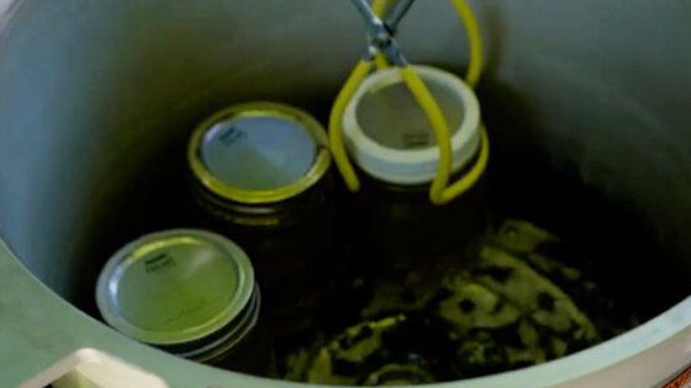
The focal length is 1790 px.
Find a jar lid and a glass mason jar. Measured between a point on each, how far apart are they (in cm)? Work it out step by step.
Jar lid: at (180, 292), depth ≈ 87.8 cm
Glass mason jar: at (272, 203), depth ≈ 94.8 cm
Offset in the image plane ≈ 6.0 cm
Depth offset = 94.8 - 87.8 = 7.0 cm
Straight-line distance = sqrt(offset in the image plane^2 + depth offset^2) = sqrt(6.0^2 + 7.0^2) = 9.2 cm
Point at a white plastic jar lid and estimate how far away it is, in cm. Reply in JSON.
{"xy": [407, 126], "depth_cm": 98.2}
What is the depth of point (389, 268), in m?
1.051
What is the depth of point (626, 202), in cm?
105.9
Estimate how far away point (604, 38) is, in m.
0.997
